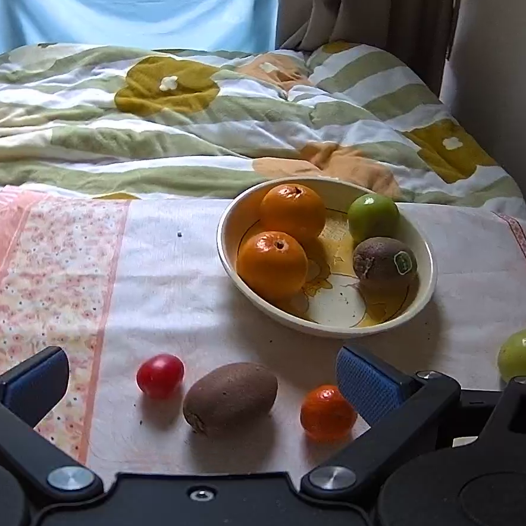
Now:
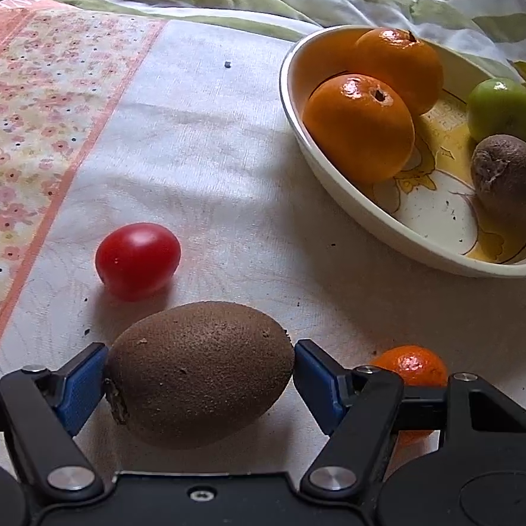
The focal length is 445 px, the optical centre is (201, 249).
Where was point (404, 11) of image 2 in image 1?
[305, 120]
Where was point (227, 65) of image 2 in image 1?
[179, 234]
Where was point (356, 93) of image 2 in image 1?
[265, 248]
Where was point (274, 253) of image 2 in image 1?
[237, 354]
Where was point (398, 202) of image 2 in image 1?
[307, 303]
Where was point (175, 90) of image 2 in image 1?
[150, 261]
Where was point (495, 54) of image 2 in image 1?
[389, 134]
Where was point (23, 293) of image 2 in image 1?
[95, 409]
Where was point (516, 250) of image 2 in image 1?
[396, 308]
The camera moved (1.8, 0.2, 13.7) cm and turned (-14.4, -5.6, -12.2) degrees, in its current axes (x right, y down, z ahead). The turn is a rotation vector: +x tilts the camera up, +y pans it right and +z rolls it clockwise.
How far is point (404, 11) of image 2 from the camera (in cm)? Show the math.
Same point in image 1: (305, 120)
Lens distortion: too large to triangulate
Depth by eye ≈ 66.4 cm
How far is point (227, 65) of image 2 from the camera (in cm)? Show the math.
Same point in image 1: (179, 234)
Lens distortion: too large to triangulate
Depth by eye ≈ 27.7 cm
